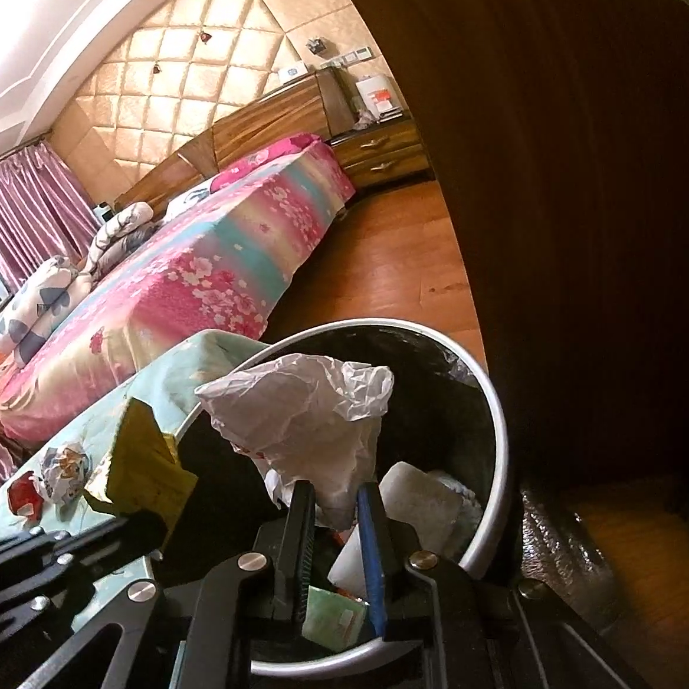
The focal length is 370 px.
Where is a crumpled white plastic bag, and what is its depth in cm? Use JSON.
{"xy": [306, 412], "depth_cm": 11.0}
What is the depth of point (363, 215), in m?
1.747
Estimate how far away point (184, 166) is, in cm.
208.5
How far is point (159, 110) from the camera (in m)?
1.825
